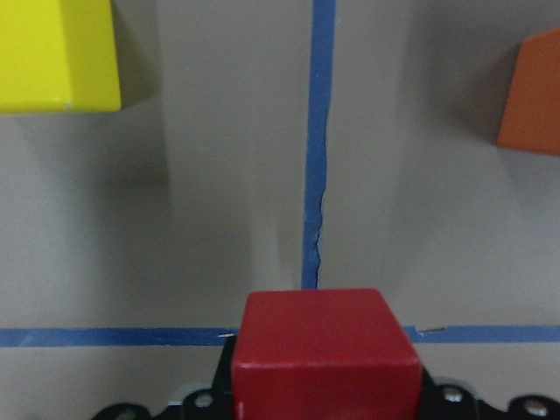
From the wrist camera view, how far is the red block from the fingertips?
2.1 inches
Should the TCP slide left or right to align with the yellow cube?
left
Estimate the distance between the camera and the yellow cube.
5.0 inches
